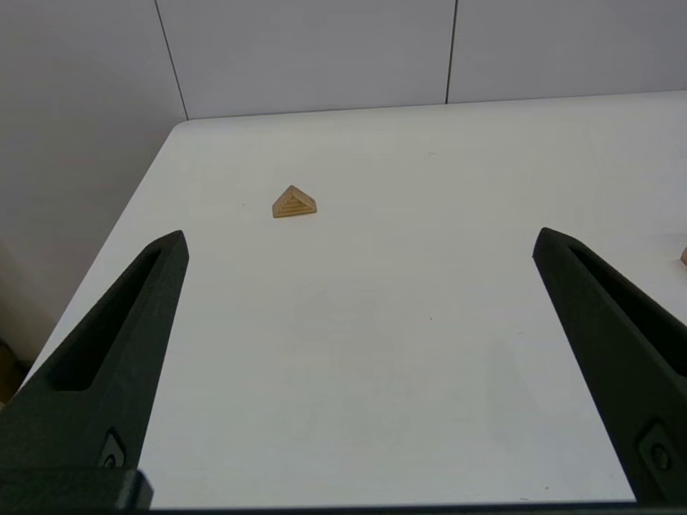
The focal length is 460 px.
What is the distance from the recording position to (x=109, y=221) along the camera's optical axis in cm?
83.9

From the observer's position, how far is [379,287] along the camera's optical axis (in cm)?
41.3

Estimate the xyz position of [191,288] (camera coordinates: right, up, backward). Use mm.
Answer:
(-140, -29, -421)

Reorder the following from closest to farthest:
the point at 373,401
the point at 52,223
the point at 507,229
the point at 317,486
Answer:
the point at 317,486 → the point at 373,401 → the point at 507,229 → the point at 52,223

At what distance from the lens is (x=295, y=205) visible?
500 mm

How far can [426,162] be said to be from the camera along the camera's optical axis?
58.0 cm

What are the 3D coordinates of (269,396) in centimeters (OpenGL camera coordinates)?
(-5.4, -10.0, -33.1)

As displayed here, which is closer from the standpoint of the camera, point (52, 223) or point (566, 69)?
point (566, 69)

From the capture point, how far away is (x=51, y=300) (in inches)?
38.87

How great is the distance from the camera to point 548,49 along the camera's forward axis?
662 millimetres

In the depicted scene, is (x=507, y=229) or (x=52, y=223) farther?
(x=52, y=223)

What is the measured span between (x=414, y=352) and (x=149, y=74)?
0.573 meters

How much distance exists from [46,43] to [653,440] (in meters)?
0.799

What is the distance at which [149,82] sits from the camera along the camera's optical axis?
67.6cm

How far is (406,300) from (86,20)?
58.3 centimetres

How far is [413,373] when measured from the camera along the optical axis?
1.120ft

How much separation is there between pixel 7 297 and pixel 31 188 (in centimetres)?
37.1

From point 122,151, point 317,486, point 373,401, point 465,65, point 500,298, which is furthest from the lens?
point 122,151

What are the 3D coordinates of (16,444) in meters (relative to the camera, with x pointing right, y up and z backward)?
(-0.045, -0.026, -0.062)

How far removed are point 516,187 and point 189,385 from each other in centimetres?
40.2

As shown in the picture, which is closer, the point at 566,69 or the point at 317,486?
the point at 317,486

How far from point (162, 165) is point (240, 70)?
0.187 m

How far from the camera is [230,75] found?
2.210 feet
